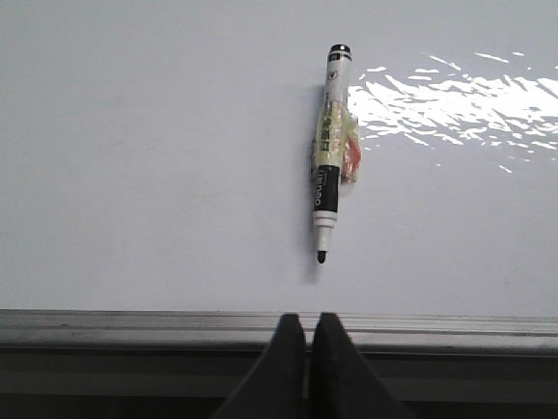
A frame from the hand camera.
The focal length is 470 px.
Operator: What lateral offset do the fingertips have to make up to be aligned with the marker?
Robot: Right 1.6 centimeters.
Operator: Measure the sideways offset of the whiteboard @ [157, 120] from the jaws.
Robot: Left 9.6 centimeters.
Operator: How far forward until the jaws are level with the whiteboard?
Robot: 21.7 centimeters.
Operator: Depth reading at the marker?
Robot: 28.3 centimeters.
